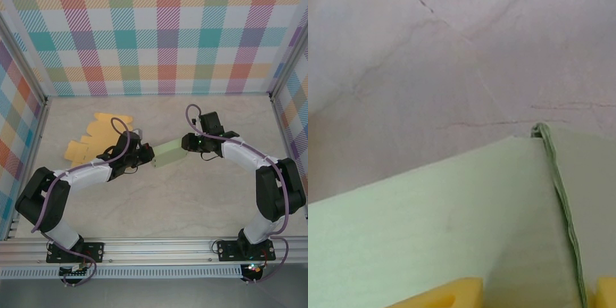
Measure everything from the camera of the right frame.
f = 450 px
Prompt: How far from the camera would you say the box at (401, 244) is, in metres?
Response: 0.110 metres

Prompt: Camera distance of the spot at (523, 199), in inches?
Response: 3.6 inches

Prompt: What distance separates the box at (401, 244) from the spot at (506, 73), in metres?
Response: 0.127 metres

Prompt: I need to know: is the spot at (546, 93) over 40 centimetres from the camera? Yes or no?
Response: no

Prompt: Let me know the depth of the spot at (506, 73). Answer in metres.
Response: 0.215 metres

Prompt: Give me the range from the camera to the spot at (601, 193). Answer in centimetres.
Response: 11.0 centimetres

